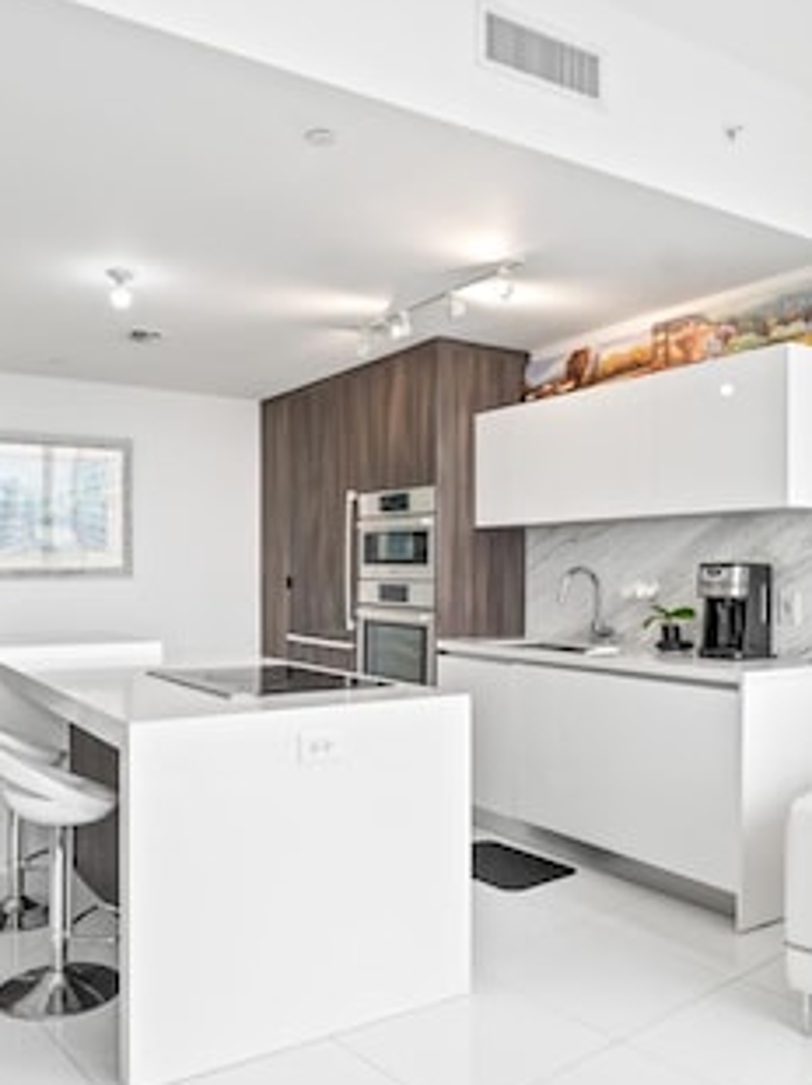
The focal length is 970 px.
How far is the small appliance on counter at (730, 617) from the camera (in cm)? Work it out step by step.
Endpoints: (735, 561), (735, 660)
Physical size ≈ 39.9 cm
Size in the image = 660 - 561 = 99 px
Depth = focal length * physical size / size in the image = 970 * 39.9 / 99 = 390.9 cm
